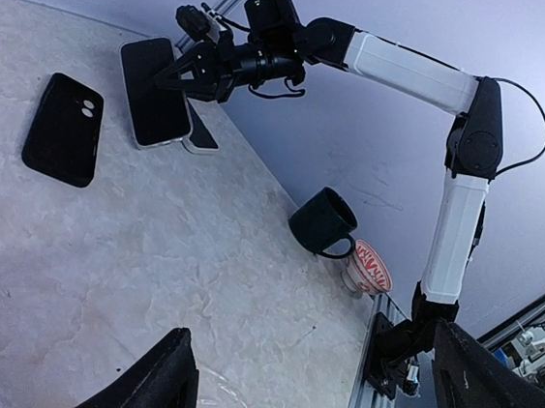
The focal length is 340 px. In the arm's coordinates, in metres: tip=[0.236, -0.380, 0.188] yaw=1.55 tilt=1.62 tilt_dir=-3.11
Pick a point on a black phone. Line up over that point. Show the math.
Black phone: pixel (60, 149)
Going straight down, the gripper lands: below the image
Offset right in the image ≈ -0.169 m
Offset up in the image ≈ 0.189 m
Image right, in the arm's axes = (cos(yaw), sin(yaw)) = (cos(1.55), sin(1.55)) = (0.021, 1.000)
Image up, in the arm's axes = (-sin(yaw), cos(yaw)) = (-1.000, 0.021)
Move = offset right · image right + offset up · image up = -0.169 · (0.021, 1.000) + 0.189 · (-1.000, 0.021) = (-0.193, -0.165) m
Target = tip + move = (0.236, -0.380) + (-0.193, -0.165) = (0.043, -0.545) m
Length of the move = √((-0.193)² + (-0.165)²) = 0.254 m
Already lined up (within 0.02 m)? 0.254 ≥ 0.02, so no
